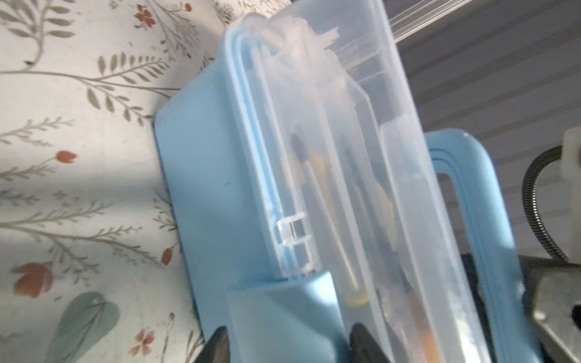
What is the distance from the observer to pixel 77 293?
0.10 meters

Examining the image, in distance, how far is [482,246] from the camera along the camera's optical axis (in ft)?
0.33

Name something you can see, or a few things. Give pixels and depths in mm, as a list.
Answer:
- blue handle (483,200): 99 mm

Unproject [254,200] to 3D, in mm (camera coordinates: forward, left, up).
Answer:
(100, 14, -7)

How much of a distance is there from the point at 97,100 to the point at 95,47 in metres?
0.03

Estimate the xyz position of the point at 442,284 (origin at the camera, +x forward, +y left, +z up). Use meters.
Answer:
(0.089, -0.052, -0.033)

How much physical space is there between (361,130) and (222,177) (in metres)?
0.06

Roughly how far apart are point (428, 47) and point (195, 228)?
2.217ft

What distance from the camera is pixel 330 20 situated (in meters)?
0.10

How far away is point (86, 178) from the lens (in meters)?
0.12

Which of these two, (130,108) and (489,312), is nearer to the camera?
(489,312)

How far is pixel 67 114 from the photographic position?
0.12 m

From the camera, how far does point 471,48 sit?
566mm

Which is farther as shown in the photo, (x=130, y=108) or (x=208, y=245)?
(x=130, y=108)

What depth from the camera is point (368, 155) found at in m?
0.09

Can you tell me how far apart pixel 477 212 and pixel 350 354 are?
0.07 meters

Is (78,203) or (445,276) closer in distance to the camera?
(445,276)

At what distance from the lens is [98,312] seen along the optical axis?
105mm
